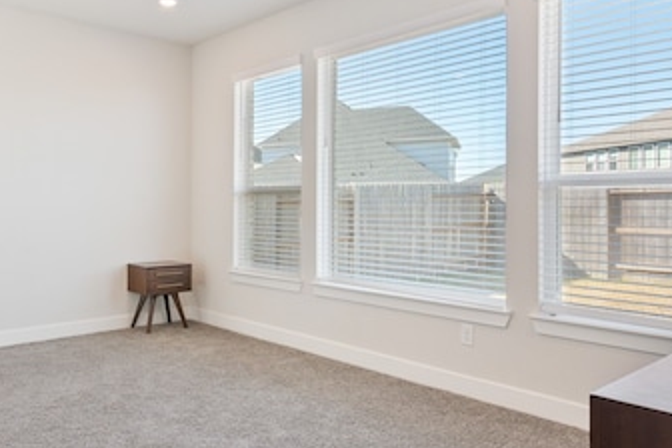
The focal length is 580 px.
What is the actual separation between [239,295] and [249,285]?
0.58ft

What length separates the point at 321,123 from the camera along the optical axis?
15.1 ft

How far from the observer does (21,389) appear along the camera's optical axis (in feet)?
11.2

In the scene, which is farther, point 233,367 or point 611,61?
point 233,367

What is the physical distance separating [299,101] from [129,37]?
5.97 feet

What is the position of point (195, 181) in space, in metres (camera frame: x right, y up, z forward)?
(-1.45, 0.44, 5.70)

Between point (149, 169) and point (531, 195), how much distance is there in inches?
137

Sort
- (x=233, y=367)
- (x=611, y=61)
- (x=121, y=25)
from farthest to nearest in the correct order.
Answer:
1. (x=121, y=25)
2. (x=233, y=367)
3. (x=611, y=61)

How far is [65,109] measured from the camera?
15.4ft

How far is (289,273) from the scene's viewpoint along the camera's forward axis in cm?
490

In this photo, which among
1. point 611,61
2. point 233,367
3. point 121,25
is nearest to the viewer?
point 611,61

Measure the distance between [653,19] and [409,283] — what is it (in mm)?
2054

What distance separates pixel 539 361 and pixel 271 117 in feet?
9.42

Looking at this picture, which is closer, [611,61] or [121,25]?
[611,61]

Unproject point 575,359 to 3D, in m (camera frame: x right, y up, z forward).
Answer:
(1.20, -0.69, 3.31)

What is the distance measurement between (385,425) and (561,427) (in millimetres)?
896

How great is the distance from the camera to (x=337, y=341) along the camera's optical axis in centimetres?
445

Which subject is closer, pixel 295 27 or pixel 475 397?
pixel 475 397

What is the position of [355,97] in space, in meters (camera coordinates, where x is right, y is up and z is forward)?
(0.12, 0.97, 4.40)

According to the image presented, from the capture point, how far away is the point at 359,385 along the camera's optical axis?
3.85 metres

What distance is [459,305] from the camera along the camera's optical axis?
3737 millimetres

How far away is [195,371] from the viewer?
399cm

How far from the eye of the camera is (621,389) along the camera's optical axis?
1.23m
